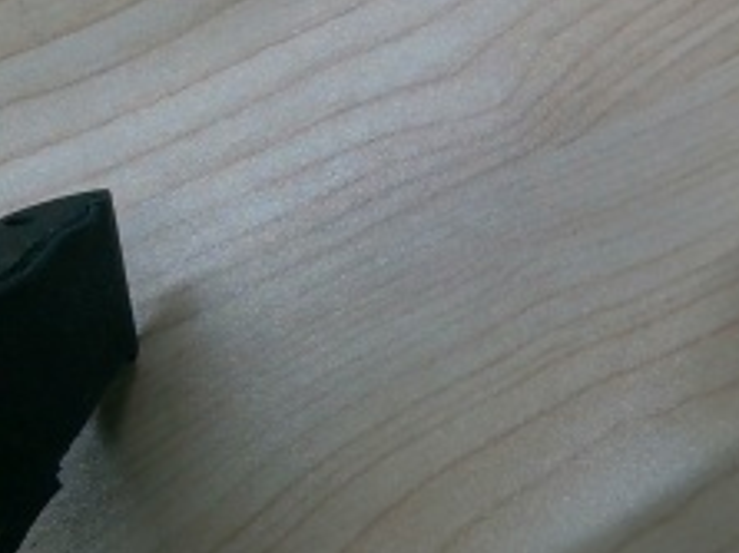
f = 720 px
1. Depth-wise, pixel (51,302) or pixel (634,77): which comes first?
pixel (51,302)
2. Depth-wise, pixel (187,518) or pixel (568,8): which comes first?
pixel (187,518)
